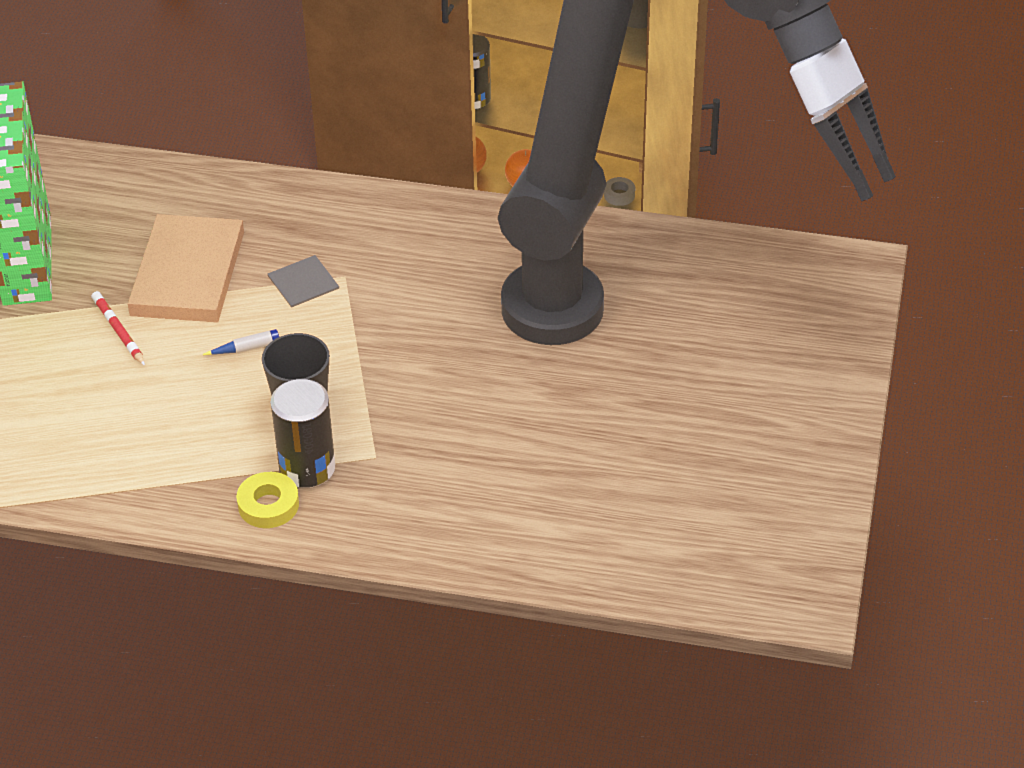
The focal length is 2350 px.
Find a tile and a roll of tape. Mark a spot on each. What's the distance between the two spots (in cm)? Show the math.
Tile: pixel (303, 281), depth: about 298.3 cm
Roll of tape: pixel (271, 511), depth: about 269.7 cm
Difference in the image plane: about 27.7 cm
Depth difference = 298.3 - 269.7 = 28.6 cm
Distance = sqrt(difference in the image plane^2 + depth difference^2) = sqrt(27.7^2 + 28.6^2) = 39.8 cm
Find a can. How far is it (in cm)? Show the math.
Pixel: (303, 432)
Opposite edges: (275, 436), (331, 430)
Size in pixels = sqrt((331 - 275)^2 + (436 - 430)^2) = 56 px
Real size: about 6.4 cm
Distance from the camera = focal length * real size / size in pixels = 2350 * 6.4 / 56 = 268.6 cm
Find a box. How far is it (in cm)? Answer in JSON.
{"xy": [186, 268], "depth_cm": 297.4}
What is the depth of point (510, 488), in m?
2.742
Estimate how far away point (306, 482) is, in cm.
273.2
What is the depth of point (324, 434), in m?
2.693
